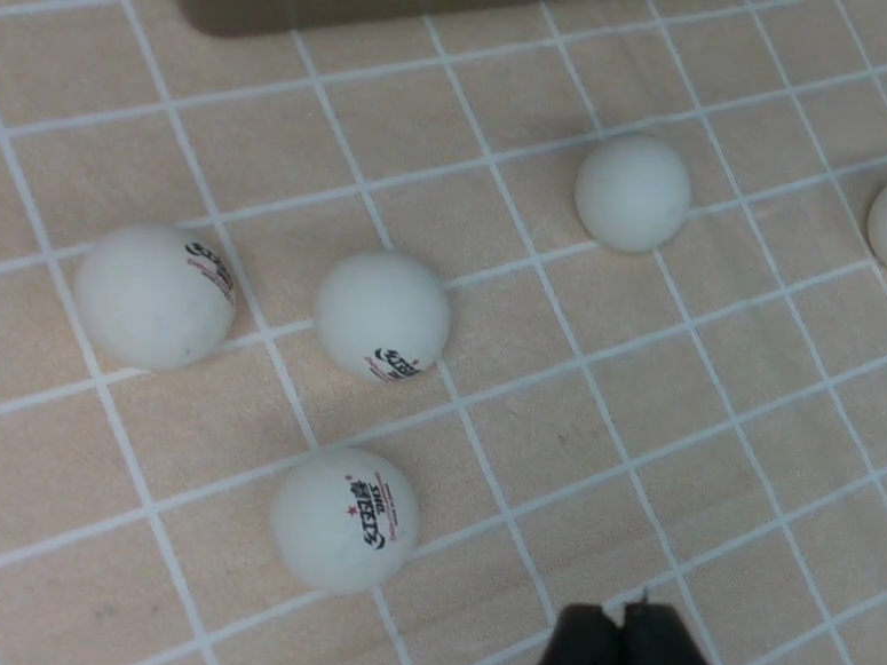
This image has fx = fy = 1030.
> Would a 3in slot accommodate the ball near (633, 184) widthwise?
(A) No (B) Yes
B
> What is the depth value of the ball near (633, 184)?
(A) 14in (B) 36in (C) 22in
A
